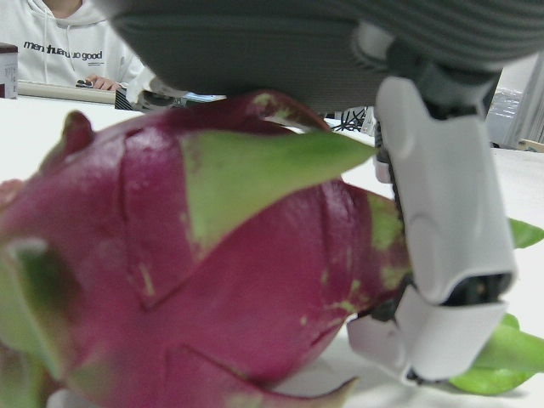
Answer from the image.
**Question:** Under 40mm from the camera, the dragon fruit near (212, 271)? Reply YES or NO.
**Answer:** NO

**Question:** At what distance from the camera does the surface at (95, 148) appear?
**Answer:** 9.0cm

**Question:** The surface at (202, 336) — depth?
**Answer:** 8.8cm

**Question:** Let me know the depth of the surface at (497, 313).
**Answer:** 8.4cm

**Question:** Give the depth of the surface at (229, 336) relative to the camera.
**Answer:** 9.0cm

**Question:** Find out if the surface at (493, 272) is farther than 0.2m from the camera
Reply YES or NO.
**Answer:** NO

